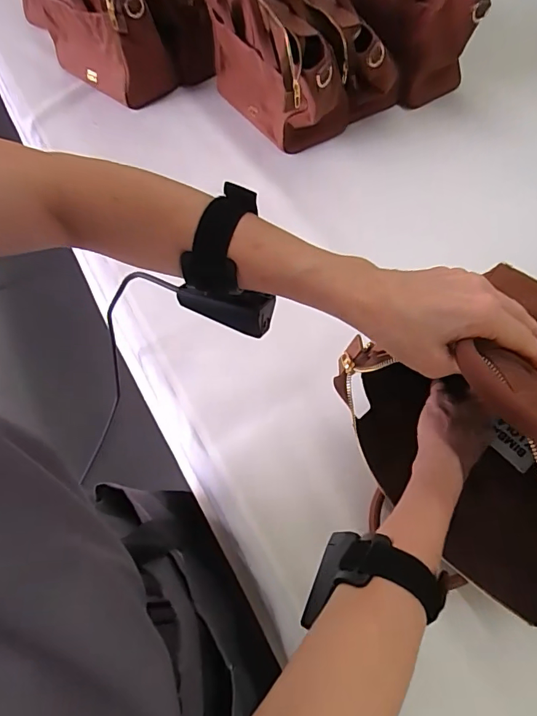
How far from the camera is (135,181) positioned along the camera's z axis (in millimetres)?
296

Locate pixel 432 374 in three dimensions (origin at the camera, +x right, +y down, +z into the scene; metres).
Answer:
(0.107, 0.011, 0.291)

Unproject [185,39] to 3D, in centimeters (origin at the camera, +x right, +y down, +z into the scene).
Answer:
(-14.7, -58.2, 88.1)

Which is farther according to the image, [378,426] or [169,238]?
[378,426]

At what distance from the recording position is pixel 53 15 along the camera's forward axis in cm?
90.9

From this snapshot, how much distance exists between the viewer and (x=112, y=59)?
84.3 cm

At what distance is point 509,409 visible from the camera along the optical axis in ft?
0.791

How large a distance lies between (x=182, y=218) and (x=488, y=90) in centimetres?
86.5

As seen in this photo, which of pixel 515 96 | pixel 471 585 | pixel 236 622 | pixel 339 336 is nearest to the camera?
pixel 471 585

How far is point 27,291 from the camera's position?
149.2cm

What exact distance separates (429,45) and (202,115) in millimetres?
406

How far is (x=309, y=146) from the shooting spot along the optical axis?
2.497ft

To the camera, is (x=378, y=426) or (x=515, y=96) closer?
(x=378, y=426)

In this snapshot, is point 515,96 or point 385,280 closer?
point 385,280

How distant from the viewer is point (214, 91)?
877mm

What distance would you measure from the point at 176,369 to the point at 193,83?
0.715m

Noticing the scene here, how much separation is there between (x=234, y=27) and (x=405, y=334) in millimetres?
686

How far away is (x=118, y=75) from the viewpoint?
866 mm

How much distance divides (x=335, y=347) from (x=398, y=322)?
21.3 centimetres

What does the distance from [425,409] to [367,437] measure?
0.241ft

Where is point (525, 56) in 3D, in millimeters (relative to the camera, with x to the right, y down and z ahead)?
(510, -591, 886)

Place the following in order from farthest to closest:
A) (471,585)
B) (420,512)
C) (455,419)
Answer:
(471,585) > (455,419) > (420,512)

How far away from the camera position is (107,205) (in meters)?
0.286
